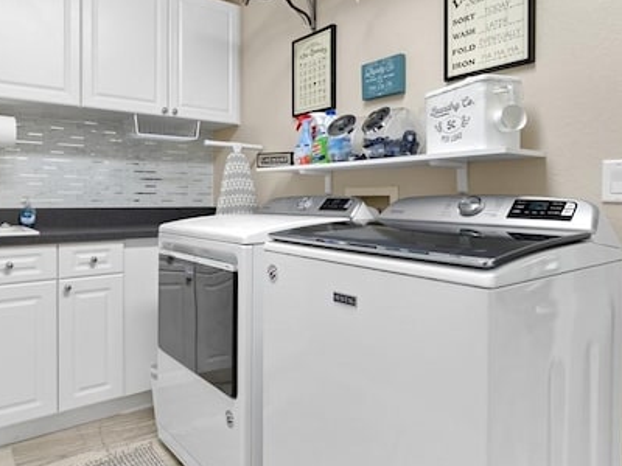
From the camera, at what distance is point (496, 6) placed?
153 centimetres

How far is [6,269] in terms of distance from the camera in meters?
1.83

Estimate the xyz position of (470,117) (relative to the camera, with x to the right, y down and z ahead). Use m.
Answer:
(0.45, -0.34, 1.38)

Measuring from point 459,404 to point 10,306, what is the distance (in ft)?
5.97

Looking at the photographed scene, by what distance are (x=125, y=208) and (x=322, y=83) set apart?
55.5 inches

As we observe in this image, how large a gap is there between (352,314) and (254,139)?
5.91 feet

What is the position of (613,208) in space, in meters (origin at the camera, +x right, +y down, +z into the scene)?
(0.80, -0.07, 1.35)

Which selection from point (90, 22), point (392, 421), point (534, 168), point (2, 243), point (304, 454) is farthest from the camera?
point (90, 22)

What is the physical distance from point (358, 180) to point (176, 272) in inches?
34.5

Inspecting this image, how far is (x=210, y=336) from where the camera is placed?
1627 mm

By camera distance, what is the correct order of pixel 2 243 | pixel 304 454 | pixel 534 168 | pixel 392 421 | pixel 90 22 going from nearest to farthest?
pixel 392 421
pixel 304 454
pixel 534 168
pixel 2 243
pixel 90 22

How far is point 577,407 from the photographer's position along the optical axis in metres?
1.14

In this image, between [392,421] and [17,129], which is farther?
[17,129]

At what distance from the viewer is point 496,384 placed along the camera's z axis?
90 cm

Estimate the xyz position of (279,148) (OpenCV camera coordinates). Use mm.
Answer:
(-185, -469, 2507)

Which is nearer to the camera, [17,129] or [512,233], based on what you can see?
[512,233]

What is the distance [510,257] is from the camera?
95cm

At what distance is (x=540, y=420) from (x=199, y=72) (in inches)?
91.5

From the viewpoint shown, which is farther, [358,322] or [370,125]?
[370,125]

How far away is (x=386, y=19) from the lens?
6.19ft

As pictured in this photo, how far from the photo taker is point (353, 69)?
205 centimetres

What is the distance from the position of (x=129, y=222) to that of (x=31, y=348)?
97 cm

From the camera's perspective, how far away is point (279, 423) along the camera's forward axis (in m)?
1.34
